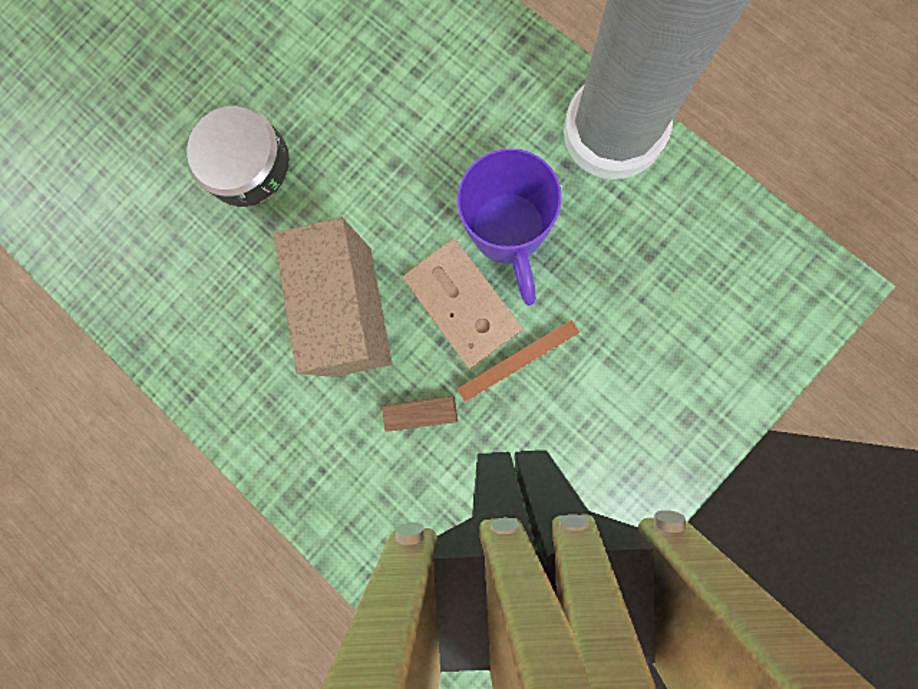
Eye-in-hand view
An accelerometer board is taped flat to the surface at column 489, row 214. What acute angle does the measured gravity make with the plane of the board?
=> 90 degrees
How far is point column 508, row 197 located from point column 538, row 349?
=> 14 cm
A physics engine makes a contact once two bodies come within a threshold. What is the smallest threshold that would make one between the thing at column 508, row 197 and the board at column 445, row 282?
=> 1 cm
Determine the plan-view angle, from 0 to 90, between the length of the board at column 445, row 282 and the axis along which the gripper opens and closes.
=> 57 degrees
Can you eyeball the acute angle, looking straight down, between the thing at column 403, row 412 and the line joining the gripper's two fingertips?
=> 5 degrees
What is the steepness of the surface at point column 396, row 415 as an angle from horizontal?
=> 0 degrees
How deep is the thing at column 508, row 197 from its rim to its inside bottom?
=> 7 cm
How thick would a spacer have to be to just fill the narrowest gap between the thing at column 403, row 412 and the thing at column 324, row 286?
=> 3 cm
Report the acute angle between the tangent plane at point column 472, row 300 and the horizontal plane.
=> 0 degrees
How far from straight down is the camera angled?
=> 8 degrees
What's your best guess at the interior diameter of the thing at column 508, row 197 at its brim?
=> 8 cm
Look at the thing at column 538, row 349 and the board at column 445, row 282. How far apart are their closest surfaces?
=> 1 cm
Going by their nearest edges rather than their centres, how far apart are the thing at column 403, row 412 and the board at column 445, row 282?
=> 3 cm
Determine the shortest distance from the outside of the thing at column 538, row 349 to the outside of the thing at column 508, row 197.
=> 3 cm
